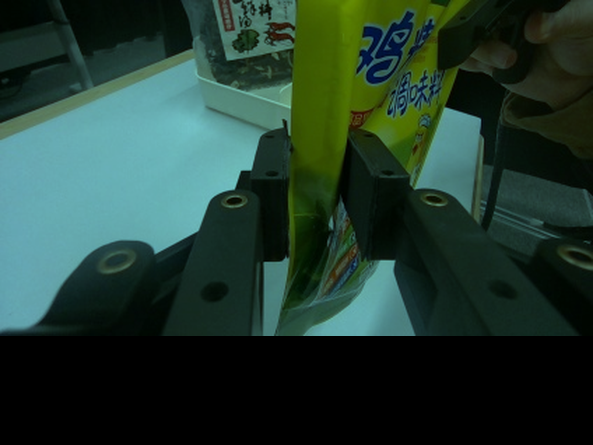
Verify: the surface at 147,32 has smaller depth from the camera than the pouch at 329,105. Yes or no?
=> No.
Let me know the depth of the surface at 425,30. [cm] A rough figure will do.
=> 13 cm.
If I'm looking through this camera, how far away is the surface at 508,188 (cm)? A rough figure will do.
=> 129 cm.
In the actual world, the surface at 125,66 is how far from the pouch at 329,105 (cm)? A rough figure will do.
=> 234 cm.
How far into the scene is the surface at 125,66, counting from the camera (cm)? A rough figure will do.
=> 202 cm.
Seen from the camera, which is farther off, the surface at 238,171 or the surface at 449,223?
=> The surface at 238,171.
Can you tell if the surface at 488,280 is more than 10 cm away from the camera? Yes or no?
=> No.
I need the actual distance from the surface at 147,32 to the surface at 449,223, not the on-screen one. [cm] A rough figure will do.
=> 277 cm.
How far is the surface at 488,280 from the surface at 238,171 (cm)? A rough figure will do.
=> 31 cm.
